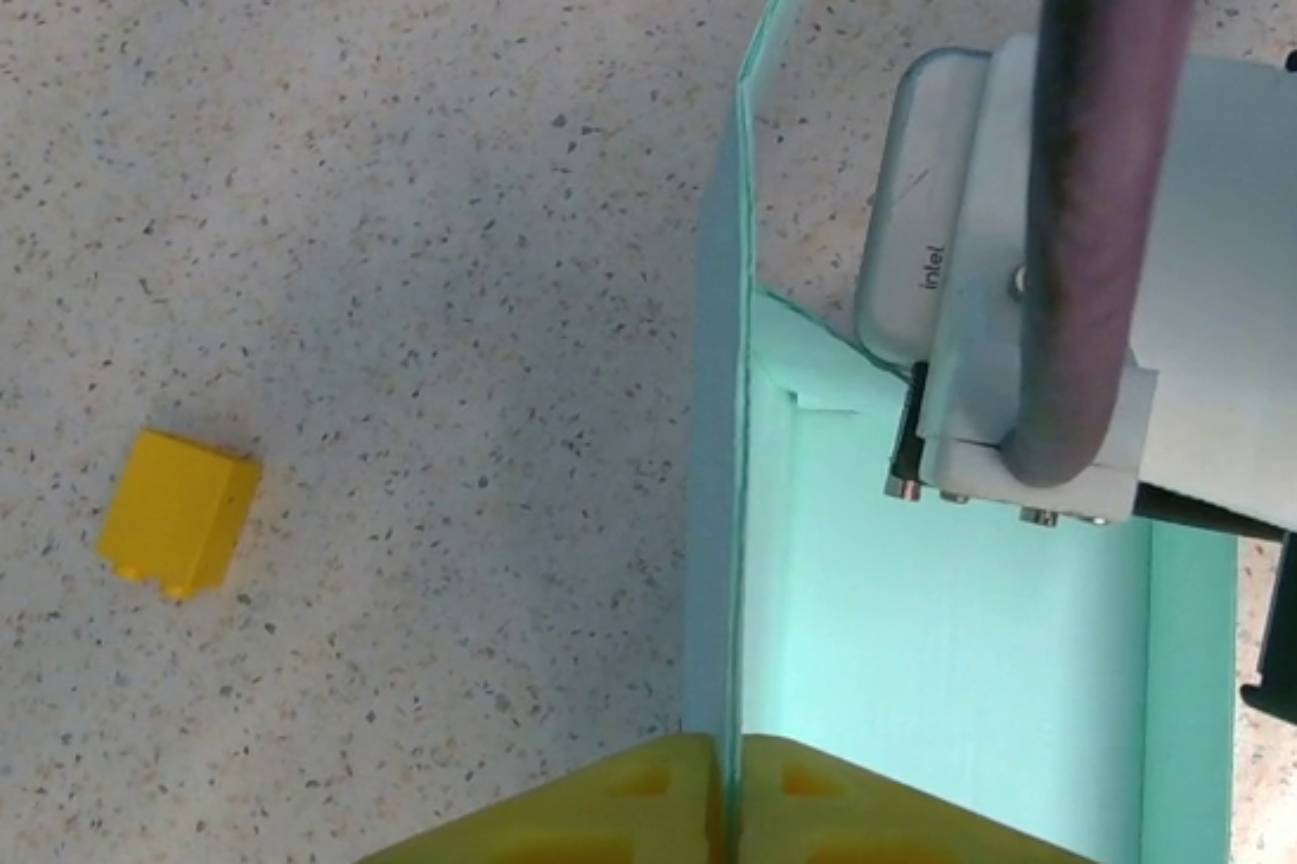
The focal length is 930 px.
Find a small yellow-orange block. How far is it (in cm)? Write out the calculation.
Location: (178, 512)
Edge pixels: (153, 578), (204, 443)
Size in the image = √((204 - 153)² + (578 - 443)²) = 144 px
Physical size ≈ 4.1 cm
Depth = focal length · physical size / size in the image = 930 · 4.1 / 144 = 26.5 cm
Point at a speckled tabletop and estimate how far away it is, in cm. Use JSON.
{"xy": [382, 183], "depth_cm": 28.1}
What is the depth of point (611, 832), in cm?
7.0
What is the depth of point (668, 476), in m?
0.263
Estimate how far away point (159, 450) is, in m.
0.261
